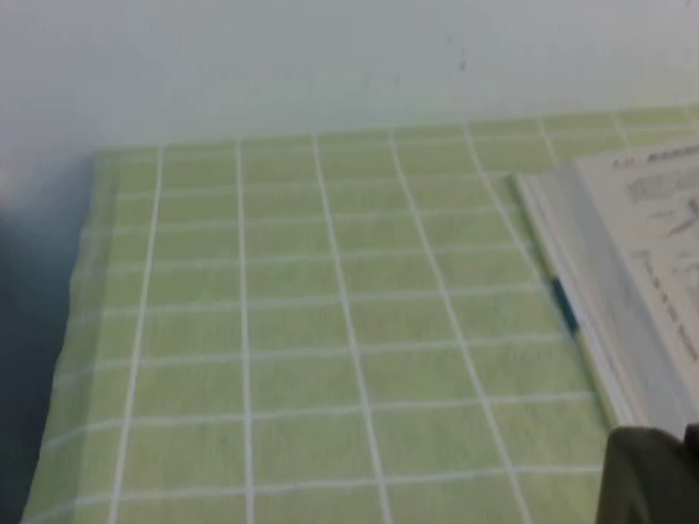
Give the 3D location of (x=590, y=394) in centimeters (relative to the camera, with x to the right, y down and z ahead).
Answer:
(10.2, 5.6, 39.5)

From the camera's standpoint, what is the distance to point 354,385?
40.3 cm

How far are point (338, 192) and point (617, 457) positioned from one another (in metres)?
0.448

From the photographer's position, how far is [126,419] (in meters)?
0.387

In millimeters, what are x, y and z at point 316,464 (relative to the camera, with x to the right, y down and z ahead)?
(-13, 80, 363)

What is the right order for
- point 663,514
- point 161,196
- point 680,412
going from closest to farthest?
point 663,514 < point 680,412 < point 161,196

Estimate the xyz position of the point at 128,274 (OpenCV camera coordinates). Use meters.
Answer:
(-0.117, 0.006, 0.480)

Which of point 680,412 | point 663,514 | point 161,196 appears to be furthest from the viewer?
point 161,196

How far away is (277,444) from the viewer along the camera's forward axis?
1.221 ft

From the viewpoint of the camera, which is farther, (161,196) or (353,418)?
(161,196)

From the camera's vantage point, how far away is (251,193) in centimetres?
54.9

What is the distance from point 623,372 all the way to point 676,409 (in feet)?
0.098

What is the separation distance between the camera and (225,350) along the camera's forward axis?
42.6 centimetres

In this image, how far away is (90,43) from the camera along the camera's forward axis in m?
0.555

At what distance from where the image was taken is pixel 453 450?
36.8 centimetres

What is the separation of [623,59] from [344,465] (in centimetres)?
37.7

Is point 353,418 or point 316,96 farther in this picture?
point 316,96

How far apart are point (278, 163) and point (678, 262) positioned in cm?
24.8

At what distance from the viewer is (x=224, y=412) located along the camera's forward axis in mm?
390

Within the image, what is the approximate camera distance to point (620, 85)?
0.626 metres

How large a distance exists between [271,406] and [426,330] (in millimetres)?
87

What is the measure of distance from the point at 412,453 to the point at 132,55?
32.5 cm

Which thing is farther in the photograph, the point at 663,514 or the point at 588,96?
the point at 588,96
